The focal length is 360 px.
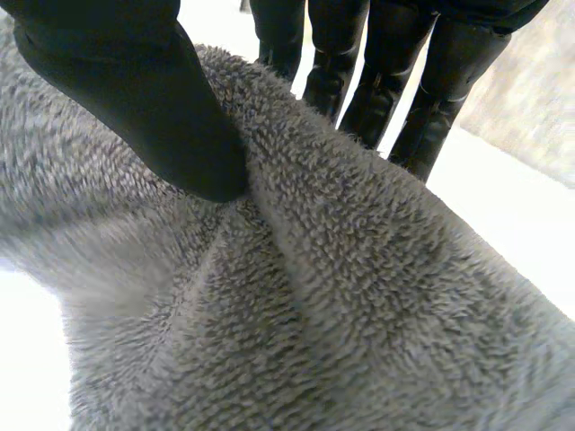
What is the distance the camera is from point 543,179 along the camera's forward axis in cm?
47.3

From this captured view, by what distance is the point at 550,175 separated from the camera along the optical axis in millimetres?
485

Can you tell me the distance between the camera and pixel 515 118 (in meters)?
0.502

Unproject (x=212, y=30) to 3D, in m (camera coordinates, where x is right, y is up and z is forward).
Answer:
(-0.132, 0.334, 0.644)

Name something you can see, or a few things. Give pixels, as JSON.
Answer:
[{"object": "towel", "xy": [314, 306]}]

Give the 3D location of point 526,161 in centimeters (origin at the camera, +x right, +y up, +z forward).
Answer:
(34.7, 7.4, 50.2)

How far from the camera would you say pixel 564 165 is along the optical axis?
1.550 feet

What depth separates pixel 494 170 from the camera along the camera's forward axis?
1.459 feet

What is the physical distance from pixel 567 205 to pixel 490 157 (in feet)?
0.346

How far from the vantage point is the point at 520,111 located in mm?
496

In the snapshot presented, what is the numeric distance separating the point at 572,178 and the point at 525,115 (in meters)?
0.105

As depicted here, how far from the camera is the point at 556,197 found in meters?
0.430

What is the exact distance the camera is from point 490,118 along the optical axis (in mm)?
524
